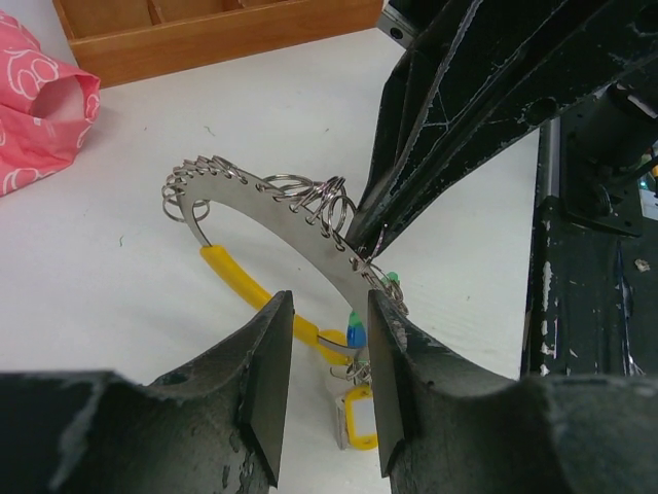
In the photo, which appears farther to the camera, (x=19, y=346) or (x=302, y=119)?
(x=302, y=119)

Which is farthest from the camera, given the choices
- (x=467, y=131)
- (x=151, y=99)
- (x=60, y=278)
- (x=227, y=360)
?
(x=151, y=99)

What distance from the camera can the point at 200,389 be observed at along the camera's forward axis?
0.215 feet

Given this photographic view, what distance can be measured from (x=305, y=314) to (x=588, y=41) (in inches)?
8.83

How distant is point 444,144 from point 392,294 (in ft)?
0.213

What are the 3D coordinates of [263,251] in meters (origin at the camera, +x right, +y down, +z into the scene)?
(-0.055, 0.004, 0.308)

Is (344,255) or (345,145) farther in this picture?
(345,145)

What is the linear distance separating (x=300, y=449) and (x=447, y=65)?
0.711ft

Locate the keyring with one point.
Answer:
(308, 241)

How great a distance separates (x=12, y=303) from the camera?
0.874 ft

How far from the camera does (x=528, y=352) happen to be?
11.19 inches

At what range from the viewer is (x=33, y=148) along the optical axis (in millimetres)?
322

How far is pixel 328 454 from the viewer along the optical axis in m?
0.236

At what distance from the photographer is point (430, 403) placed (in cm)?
5.4

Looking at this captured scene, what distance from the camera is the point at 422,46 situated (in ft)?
0.486

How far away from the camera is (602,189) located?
36.6 centimetres

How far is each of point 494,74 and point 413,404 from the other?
0.317 ft

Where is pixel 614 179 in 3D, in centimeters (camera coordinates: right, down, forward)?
(26.4, -6.3, 37.5)
